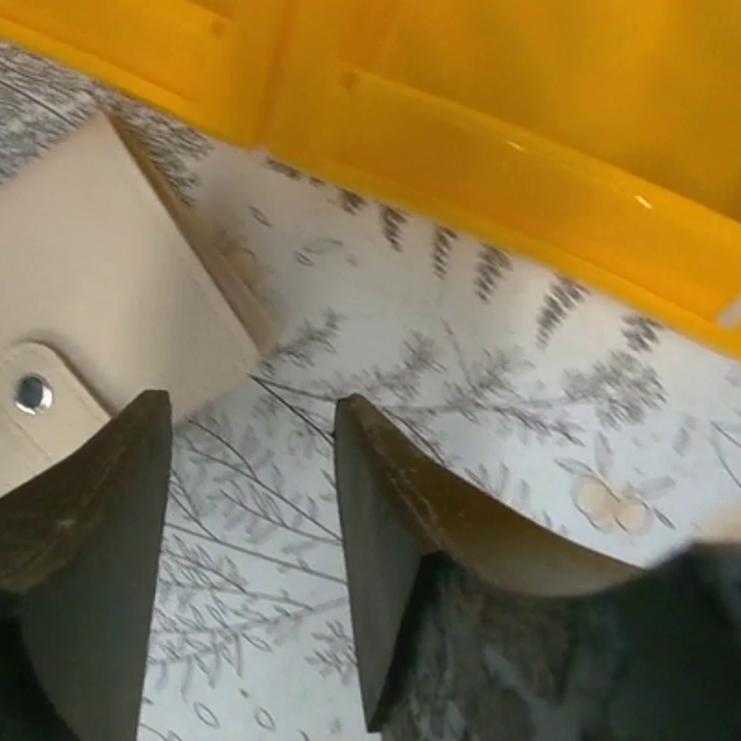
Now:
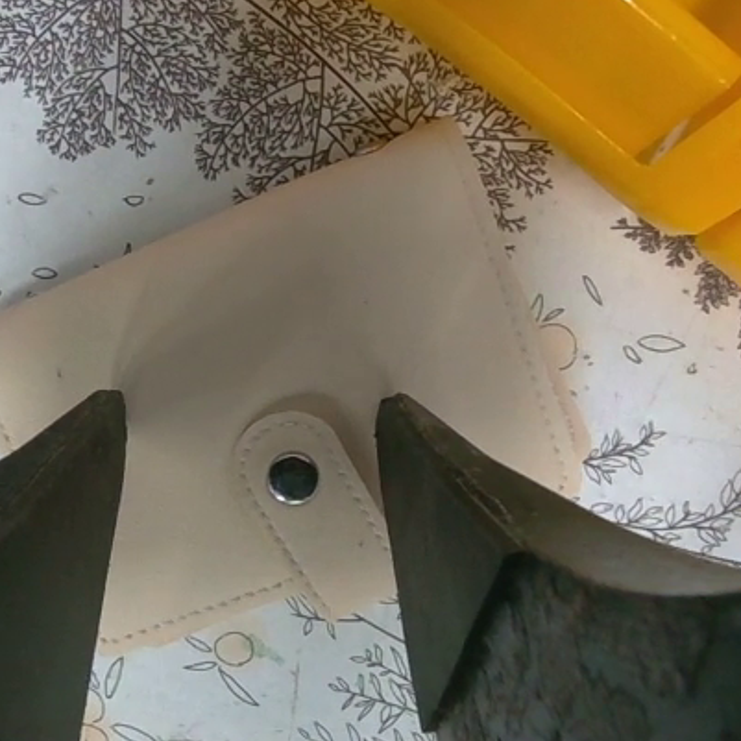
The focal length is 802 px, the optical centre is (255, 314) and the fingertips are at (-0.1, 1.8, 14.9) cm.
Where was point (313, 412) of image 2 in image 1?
[39, 342]
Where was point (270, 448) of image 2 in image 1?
[12, 374]
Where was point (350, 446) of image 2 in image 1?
[73, 362]
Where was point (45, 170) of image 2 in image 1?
out of view
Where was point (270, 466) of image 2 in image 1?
[15, 388]
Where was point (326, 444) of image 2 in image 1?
[51, 363]
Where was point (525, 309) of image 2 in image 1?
[209, 242]
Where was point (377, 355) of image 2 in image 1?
[85, 295]
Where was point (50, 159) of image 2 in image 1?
out of view
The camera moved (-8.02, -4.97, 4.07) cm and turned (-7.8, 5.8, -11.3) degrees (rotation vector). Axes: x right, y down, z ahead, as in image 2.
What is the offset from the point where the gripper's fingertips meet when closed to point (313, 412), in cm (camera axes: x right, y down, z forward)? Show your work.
Match in image 1: (39, 342)
Lens distortion: small
Corrected for the turn = (39, 342) rotated by (7.8, -5.8, 11.3) degrees = (-43, 179)
Shift in x = -43 − 313 = -356 px
Pixels from centre = -43 − 255 = -298 px
Depth = (focal length × move right − pixels from centre × move ahead) / shift = (802 × (-8.02) − (-298) × 4.07) / (-356) = (-6432.04 − (-1212.86)) / (-356) = -5219.18 / (-356) = 14.7 cm
Right of the camera = (x − centre x) × depth / focal length = (313 − 255) × 14.7 / 802 = 1.1 cm
Down from the camera = (y − centre y) × depth / focal length = (412 − 314) × 14.7 / 802 = 1.8 cm
From the fingertips = (right, down, depth) − fingertips = (1.1, 1.8, 14.7) − (-0.1, 1.8, 14.9) = (1.2, 0.0, -0.2) cm
Between the fingers? yes
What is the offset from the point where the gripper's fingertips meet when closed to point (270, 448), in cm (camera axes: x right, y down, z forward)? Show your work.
Match in image 1: (12, 374)
Lens distortion: small
Corrected for the turn = (12, 374) rotated by (7.8, -5.8, 11.3) degrees = (-77, 206)
Shift in x = -77 − 270 = -347 px
Pixels from centre = -77 − 255 = -332 px
Depth = (focal length × move right − pixels from centre × move ahead) / shift = (802 × (-8.02) − (-332) × 4.07) / (-347) = (-6432.04 − (-1351.24)) / (-347) = -5080.8 / (-347) = 14.6 cm
Right of the camera = (x − centre x) × depth / focal length = (270 − 255) × 14.6 / 802 = 0.3 cm
Down from the camera = (y − centre y) × depth / focal length = (448 − 314) × 14.6 / 802 = 2.4 cm
From the fingertips = (right, down, depth) − fingertips = (0.3, 2.4, 14.6) − (-0.1, 1.8, 14.9) = (0.4, 0.6, -0.3) cm
Between the fingers? yes
